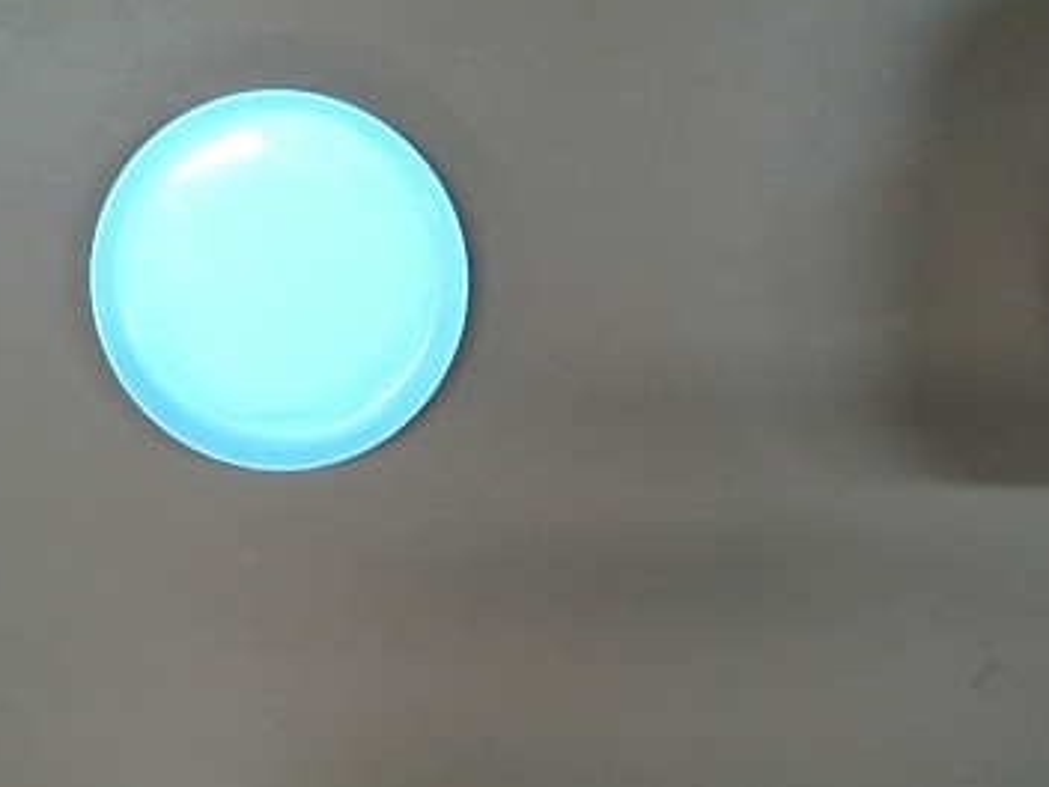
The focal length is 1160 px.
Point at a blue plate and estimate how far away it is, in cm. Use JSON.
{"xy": [278, 254], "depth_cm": 57.9}
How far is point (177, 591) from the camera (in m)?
0.621
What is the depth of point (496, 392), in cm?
60.0
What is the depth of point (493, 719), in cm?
63.9
